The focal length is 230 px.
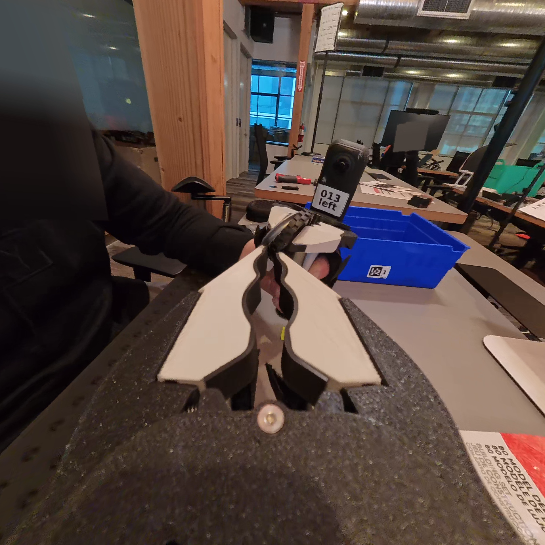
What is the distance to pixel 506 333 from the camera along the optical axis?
0.379 m

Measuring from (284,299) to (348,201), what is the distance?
0.214m

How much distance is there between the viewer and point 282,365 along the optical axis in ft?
0.263

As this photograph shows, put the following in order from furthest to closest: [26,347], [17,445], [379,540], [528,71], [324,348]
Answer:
1. [528,71]
2. [26,347]
3. [17,445]
4. [324,348]
5. [379,540]

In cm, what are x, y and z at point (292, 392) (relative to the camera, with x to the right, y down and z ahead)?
(2.3, 13.8, 26.4)

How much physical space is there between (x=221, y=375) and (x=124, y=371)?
2.8cm

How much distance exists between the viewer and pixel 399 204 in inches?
32.81

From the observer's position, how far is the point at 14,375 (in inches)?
10.16

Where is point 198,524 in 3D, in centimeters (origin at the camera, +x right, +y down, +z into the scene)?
(-1.2, 4.2, 3.8)

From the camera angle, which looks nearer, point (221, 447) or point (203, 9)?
point (221, 447)

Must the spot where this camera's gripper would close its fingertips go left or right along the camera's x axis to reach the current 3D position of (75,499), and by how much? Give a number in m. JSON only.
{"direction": "left", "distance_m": 0.036}

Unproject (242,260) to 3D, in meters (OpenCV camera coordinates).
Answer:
(-0.016, -0.006, 0.119)

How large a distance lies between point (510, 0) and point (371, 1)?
1884 millimetres

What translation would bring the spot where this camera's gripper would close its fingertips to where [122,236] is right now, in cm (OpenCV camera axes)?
(-26.1, -4.8, 24.5)

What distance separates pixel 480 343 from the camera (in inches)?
14.03

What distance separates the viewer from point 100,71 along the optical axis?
2.230 metres

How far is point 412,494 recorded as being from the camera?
4.1 centimetres

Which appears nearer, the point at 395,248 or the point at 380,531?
the point at 380,531

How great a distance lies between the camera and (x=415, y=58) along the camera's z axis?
4.944m

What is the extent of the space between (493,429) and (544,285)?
2329mm

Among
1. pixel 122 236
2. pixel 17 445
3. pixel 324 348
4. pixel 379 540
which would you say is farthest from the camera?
pixel 122 236

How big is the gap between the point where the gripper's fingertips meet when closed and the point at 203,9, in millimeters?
785

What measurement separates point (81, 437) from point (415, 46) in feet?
22.729

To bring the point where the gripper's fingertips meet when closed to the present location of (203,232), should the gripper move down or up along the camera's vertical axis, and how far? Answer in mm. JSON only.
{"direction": "up", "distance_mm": 54}

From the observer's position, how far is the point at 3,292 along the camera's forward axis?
24.2 cm

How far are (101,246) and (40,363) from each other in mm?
174
